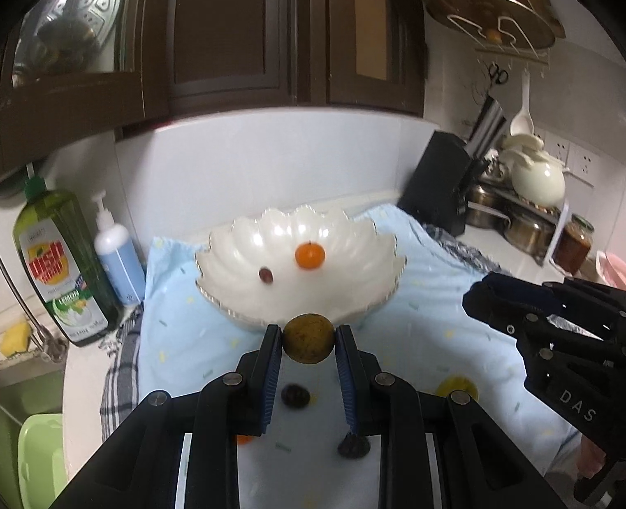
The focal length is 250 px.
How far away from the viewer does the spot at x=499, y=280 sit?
approx. 12.7 cm

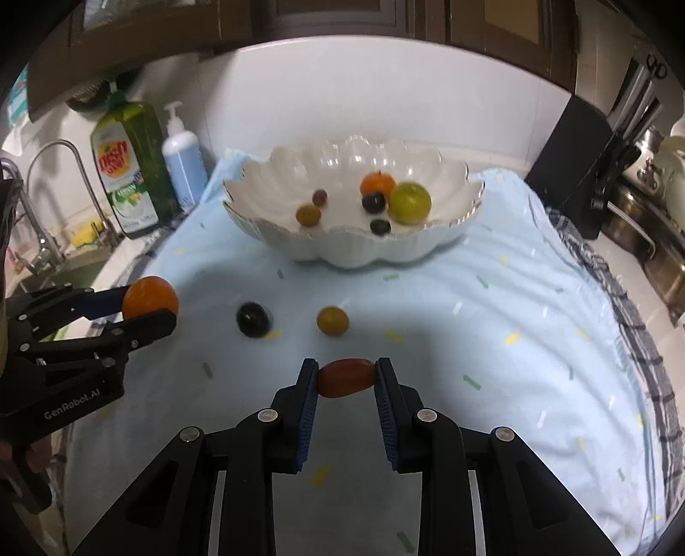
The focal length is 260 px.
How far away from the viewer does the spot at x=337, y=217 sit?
approx. 30.3 cm

